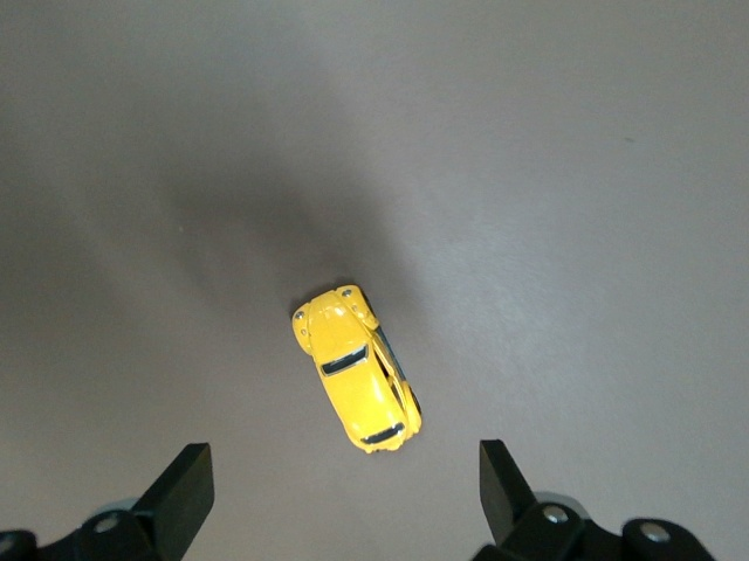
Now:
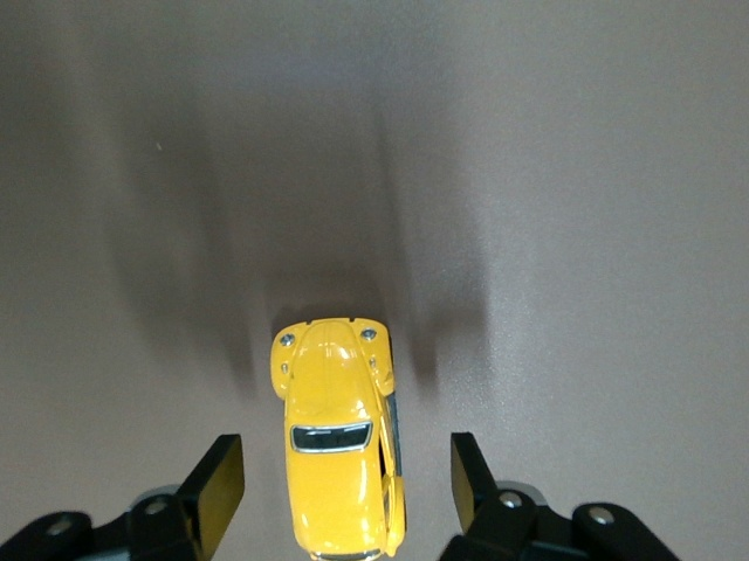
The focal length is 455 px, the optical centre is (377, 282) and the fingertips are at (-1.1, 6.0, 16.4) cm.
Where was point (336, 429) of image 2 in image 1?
[347, 356]
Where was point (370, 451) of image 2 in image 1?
[371, 361]
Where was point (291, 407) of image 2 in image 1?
[316, 353]
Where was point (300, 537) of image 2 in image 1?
[348, 429]
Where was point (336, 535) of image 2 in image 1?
[370, 418]
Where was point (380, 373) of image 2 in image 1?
[363, 314]
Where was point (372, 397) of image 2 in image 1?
[362, 329]
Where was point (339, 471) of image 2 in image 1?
[357, 379]
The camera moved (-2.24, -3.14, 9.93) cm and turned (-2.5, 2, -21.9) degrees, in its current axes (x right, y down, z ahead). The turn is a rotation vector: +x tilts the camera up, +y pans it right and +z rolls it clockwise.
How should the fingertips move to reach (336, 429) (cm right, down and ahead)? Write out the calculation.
In image 1: (347, 356)
Lens distortion: small
Without the rotation = (347, 356) rotated by (2.5, -2, 21.9) degrees = (310, 317)
Parallax in y = 317 - 429 = -112 px
Pixels from centre = 317 - 282 = 35 px
Depth = (focal length * move down - pixels from centre * move ahead) / parallax = (455 * (-3.14) - 35 * 9.93) / (-112) = (-1428.7 - 347.55) / (-112) = -1776.25 / (-112) = 15.9 cm
Right of the camera = (x - centre x) * depth / focal length = (336 - 377) * 15.9 / 455 = -1.4 cm
Down from the camera = (y - centre y) * depth / focal length = (429 - 282) * 15.9 / 455 = 5.1 cm
Offset = (right, down, depth) - fingertips = (-1.4, 5.1, 15.9) - (-1.1, 6.0, 16.4) = (-0.3, -0.9, -0.5) cm
Between the fingers? yes
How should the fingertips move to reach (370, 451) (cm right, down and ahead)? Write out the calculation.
In image 1: (371, 361)
Lens distortion: small
Without the rotation = (371, 361) rotated by (2.5, -2, 21.9) degrees = (330, 330)
Parallax in y = 330 - 451 = -121 px
Pixels from centre = 330 - 282 = 48 px
Depth = (focal length * move down - pixels from centre * move ahead) / parallax = (455 * (-3.14) - 48 * 9.93) / (-121) = (-1428.7 - 476.64) / (-121) = -1905.34 / (-121) = 15.7 cm
Right of the camera = (x - centre x) * depth / focal length = (370 - 377) * 15.7 / 455 = -0.2 cm
Down from the camera = (y - centre y) * depth / focal length = (451 - 282) * 15.7 / 455 = 5.8 cm
Offset = (right, down, depth) - fingertips = (-0.2, 5.8, 15.7) - (-1.1, 6.0, 16.4) = (0.9, -0.2, -0.7) cm
Between the fingers? yes
